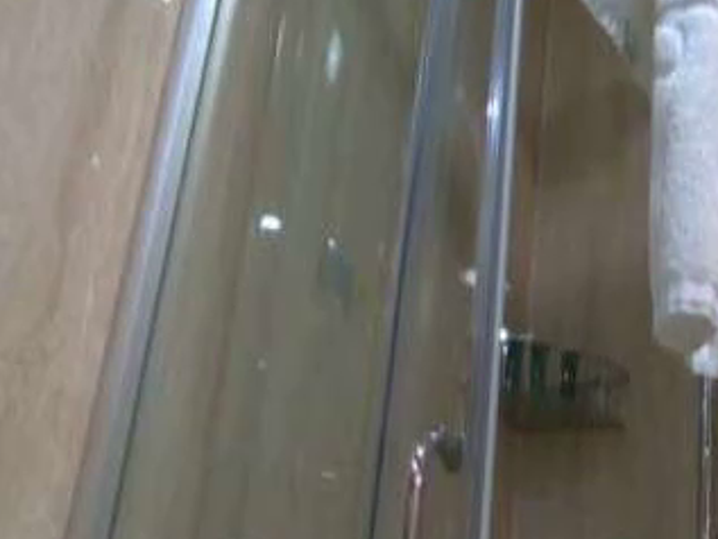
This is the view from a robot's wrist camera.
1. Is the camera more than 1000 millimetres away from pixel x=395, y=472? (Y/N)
N
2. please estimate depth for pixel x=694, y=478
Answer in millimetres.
The distance between the lens and pixel x=694, y=478 is 1199 millimetres.
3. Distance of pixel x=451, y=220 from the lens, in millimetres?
The z-distance from the camera to pixel x=451, y=220 is 578 millimetres.
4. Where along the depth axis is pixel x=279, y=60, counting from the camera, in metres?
Pixel x=279, y=60 is at a depth of 0.975 metres.
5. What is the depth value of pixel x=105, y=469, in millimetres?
The camera sees pixel x=105, y=469 at a depth of 762 millimetres.
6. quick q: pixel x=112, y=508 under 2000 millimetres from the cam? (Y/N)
Y
